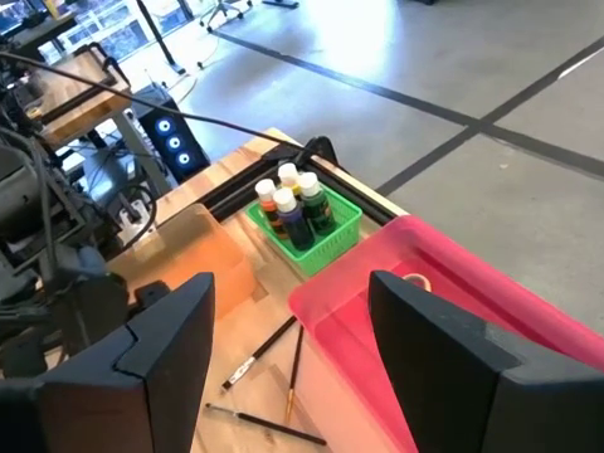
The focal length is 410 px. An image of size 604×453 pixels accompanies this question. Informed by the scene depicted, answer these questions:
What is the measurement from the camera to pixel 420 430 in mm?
84

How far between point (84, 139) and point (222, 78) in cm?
128.9

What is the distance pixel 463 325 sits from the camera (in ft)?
0.25

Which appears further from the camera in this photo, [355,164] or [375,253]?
[355,164]

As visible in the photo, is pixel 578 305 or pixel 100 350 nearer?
pixel 100 350

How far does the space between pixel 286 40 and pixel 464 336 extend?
4.03 m

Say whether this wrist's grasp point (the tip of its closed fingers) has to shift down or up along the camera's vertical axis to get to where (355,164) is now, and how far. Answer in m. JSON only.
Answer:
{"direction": "up", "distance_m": 0.334}

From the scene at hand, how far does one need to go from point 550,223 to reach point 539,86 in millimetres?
931

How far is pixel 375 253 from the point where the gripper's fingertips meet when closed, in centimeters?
41.7

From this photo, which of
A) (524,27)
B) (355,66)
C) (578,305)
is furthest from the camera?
(355,66)

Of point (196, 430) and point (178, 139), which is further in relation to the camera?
point (178, 139)

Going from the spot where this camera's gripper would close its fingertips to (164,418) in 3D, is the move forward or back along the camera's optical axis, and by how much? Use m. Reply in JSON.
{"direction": "back", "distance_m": 0.044}

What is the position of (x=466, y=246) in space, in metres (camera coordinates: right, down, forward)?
(0.595, 0.071, 1.571)

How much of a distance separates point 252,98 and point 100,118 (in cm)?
168.9

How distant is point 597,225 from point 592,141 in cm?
46.8

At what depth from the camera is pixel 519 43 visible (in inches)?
96.89

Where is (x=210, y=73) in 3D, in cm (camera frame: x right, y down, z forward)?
(-87.1, -145.0, 381.8)

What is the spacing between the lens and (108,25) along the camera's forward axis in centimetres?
399.7

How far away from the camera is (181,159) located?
2.44 meters

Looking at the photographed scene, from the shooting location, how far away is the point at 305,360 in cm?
48.7

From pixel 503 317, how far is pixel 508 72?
2221 mm

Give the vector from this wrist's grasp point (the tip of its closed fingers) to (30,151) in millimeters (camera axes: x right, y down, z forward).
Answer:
(-249, -87, 244)

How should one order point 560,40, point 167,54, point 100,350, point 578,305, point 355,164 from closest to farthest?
1. point 100,350
2. point 578,305
3. point 355,164
4. point 560,40
5. point 167,54

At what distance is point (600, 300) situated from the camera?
1.30 metres

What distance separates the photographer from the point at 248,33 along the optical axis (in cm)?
429.0

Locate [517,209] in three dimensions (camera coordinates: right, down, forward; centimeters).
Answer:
(80.2, -6.4, 162.3)

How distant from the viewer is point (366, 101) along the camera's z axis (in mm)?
2528
